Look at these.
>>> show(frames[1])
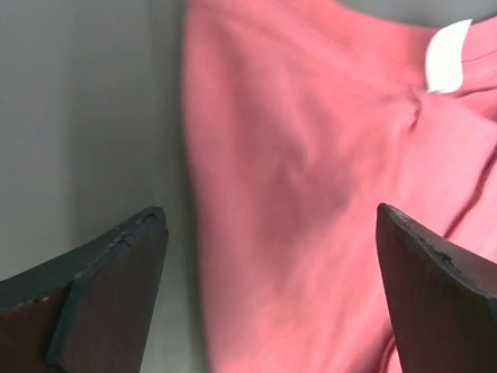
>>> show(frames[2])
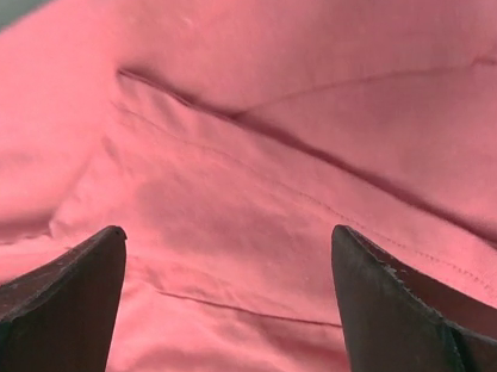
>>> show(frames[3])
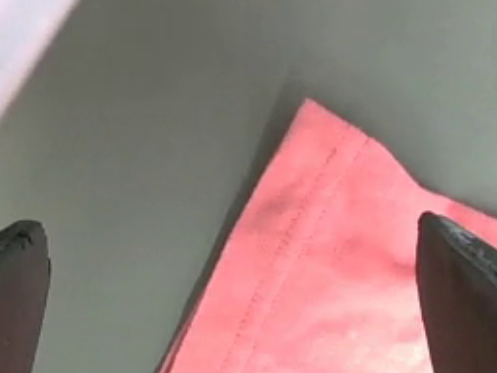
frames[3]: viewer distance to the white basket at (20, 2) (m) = 0.099
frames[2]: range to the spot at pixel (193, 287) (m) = 0.226
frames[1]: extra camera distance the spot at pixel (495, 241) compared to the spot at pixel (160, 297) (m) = 0.046
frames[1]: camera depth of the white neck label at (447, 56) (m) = 0.188
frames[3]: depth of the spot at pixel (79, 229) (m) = 0.210
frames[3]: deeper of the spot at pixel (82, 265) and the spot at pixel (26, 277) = spot at pixel (82, 265)
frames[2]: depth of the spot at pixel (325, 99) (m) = 0.174
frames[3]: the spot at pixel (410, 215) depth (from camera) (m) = 0.210
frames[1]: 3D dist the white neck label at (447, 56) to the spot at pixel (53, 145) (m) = 0.164
